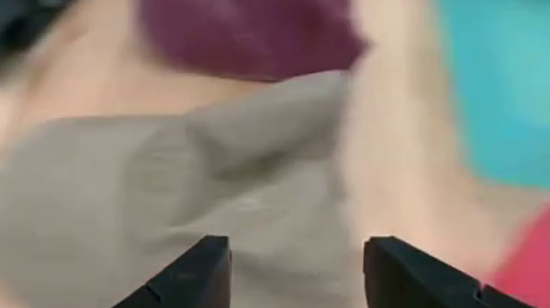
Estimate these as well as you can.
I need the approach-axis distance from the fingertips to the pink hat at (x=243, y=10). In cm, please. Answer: 24.5 centimeters
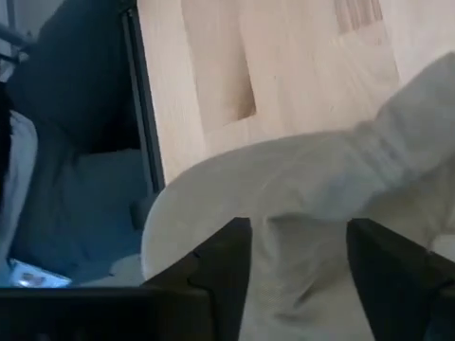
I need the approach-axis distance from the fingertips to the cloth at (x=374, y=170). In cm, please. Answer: 3.5 centimeters
